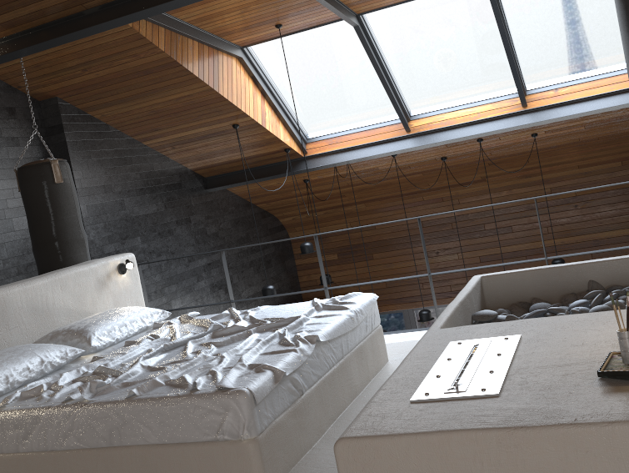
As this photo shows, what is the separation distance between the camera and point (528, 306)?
4.42 m

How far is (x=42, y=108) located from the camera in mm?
7122

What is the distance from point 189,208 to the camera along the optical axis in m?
8.93

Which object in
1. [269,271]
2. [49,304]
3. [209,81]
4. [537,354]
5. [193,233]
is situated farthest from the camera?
[269,271]

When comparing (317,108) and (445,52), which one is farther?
(317,108)

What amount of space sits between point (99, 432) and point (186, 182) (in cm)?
599

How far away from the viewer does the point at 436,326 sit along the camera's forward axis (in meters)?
3.52

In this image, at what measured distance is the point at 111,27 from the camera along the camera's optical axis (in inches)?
221

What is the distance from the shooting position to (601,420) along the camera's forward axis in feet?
6.68

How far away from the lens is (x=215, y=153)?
8635mm

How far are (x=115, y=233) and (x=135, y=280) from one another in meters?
2.15

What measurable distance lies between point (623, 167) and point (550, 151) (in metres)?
1.16

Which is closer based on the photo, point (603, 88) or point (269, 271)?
point (603, 88)

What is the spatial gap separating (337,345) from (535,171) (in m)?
6.65

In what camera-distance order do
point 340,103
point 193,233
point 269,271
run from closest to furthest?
point 340,103, point 193,233, point 269,271

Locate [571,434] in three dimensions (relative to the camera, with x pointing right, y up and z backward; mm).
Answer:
(708, -542, -2048)

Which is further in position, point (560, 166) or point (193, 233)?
point (560, 166)

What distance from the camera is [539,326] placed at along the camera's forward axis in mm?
3136

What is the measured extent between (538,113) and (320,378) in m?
5.25

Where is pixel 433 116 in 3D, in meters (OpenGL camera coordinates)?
(1.35, 1.36, -8.29)

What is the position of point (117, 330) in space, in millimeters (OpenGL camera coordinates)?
(-1208, -574, -4562)

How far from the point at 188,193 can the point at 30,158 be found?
7.74ft

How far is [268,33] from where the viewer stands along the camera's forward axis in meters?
7.35
